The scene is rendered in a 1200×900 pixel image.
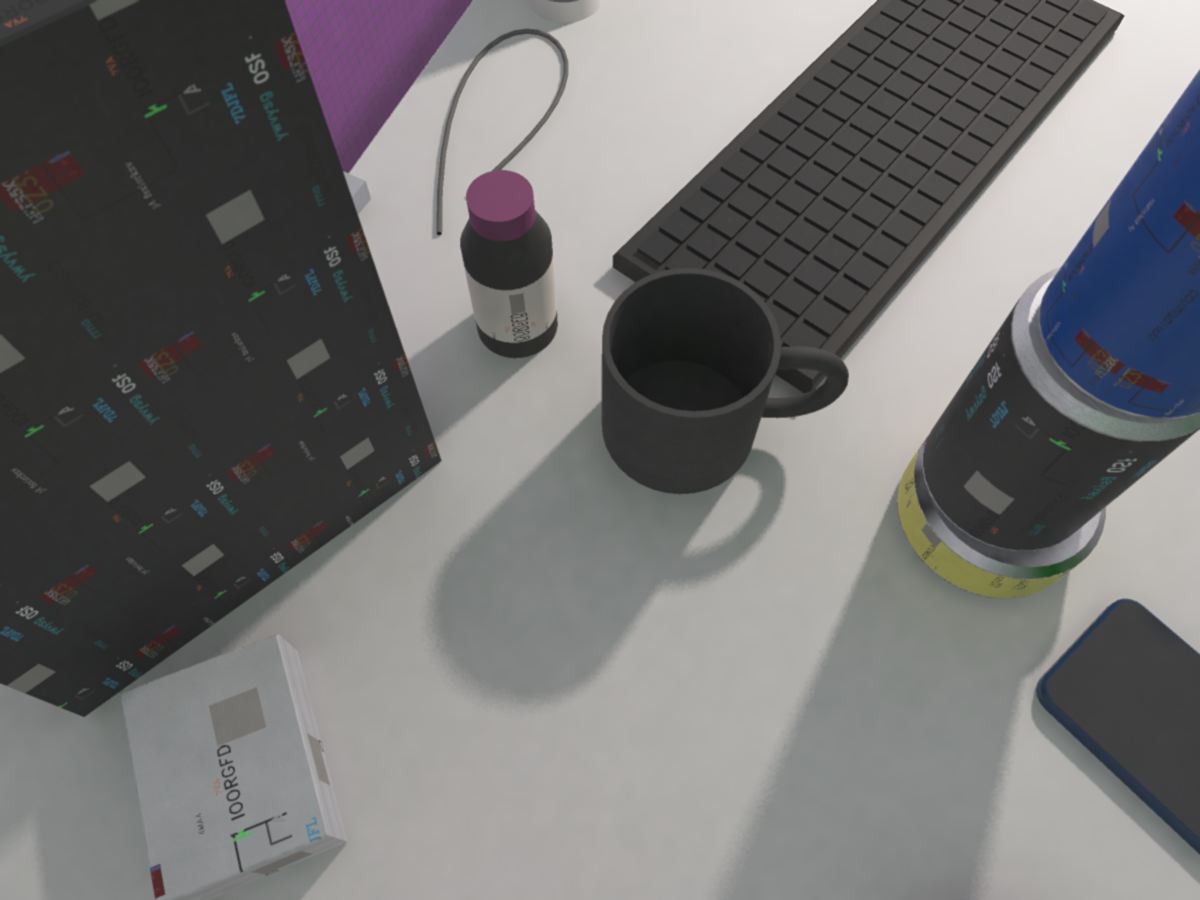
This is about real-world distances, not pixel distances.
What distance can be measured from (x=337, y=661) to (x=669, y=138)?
0.355m

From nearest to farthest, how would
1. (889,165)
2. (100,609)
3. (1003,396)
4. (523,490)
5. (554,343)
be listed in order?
(1003,396) < (100,609) < (523,490) < (554,343) < (889,165)

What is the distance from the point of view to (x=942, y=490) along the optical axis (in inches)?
15.61

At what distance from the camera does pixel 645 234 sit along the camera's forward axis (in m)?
0.507

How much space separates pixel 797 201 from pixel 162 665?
0.397 m

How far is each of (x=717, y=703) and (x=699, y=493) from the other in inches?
3.97

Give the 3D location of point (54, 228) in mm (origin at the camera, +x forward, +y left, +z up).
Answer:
(231, 136, 55)

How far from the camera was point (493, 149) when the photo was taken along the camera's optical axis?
1.820 ft

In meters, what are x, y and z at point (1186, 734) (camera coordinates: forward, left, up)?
(0.391, -0.248, -0.120)

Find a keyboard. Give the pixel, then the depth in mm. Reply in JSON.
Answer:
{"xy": [870, 159], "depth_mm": 528}

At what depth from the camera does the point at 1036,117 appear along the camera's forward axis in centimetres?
54.9

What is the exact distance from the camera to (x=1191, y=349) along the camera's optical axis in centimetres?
26.7

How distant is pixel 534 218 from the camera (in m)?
0.418

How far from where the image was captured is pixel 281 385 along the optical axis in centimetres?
33.4

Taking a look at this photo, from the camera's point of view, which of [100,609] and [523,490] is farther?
[523,490]

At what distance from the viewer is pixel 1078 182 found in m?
0.543

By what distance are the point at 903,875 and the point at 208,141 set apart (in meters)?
0.363

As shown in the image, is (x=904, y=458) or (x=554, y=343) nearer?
(x=904, y=458)

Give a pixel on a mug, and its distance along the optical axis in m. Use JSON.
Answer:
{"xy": [697, 367], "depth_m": 0.480}
